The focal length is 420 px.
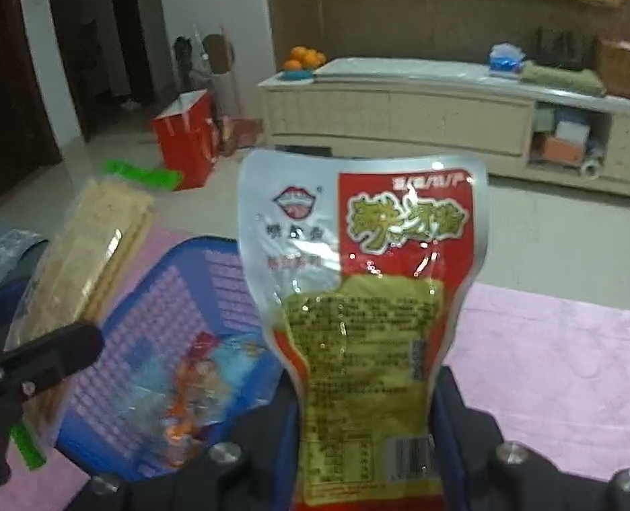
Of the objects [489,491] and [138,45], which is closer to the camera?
[489,491]

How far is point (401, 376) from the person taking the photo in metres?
0.111

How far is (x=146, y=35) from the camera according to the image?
2872 millimetres

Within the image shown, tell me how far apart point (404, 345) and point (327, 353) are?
0.073 feet

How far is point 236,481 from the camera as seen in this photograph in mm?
74

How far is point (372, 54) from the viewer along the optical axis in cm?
171.7

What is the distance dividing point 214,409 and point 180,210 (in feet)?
4.589

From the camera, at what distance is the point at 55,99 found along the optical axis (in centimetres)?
232.1

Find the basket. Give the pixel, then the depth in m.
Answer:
[204, 284], 0.445 m

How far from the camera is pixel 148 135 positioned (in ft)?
8.210

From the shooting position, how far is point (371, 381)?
112mm

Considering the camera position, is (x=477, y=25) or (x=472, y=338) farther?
(x=477, y=25)

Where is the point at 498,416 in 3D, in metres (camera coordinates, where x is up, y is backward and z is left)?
(-0.153, -0.340, -0.171)

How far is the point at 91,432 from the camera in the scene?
1.029ft

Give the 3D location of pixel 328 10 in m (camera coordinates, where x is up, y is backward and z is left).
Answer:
(1.128, -1.657, -0.028)

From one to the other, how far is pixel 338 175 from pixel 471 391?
1.043 feet

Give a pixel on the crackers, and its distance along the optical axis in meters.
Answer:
(97, 251), 0.158 meters

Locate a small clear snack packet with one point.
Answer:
(191, 385)

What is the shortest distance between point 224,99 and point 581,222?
1.806 meters

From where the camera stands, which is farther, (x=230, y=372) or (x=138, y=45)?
(x=138, y=45)
